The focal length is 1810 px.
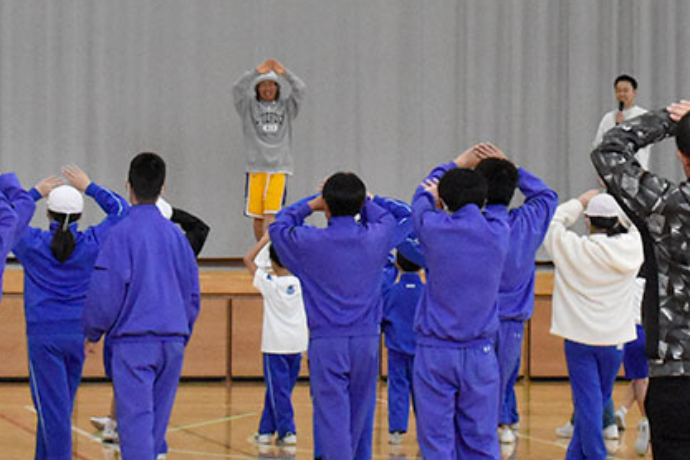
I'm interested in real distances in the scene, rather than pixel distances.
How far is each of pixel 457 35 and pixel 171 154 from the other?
390 cm

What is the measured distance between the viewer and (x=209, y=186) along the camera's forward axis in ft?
71.6

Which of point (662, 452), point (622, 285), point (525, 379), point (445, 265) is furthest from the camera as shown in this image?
point (525, 379)

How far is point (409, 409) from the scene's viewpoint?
43.4 ft

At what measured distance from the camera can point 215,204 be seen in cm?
2180

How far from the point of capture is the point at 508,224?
8.44 meters

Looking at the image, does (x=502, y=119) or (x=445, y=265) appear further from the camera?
(x=502, y=119)

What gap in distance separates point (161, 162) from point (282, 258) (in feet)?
2.52

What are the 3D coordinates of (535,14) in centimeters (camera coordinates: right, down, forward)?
(237, -269, 2279)

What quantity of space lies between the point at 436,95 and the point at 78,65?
14.5 feet

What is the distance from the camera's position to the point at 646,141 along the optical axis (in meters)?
5.83

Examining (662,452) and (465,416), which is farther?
(465,416)

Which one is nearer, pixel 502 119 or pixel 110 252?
pixel 110 252

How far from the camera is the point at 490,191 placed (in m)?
8.48

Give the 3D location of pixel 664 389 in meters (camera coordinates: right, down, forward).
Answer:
(1.01, 0.51, 5.73)

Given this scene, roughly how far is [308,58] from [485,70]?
2.27m

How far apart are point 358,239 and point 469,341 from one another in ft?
3.05

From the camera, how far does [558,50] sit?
22.8 m

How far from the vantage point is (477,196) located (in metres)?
8.18

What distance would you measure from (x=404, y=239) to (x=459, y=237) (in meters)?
1.47

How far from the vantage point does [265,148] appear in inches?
757

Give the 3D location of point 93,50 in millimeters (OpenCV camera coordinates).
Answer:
(-2993, -2134, 21604)

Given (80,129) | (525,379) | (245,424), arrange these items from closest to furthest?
(245,424)
(525,379)
(80,129)
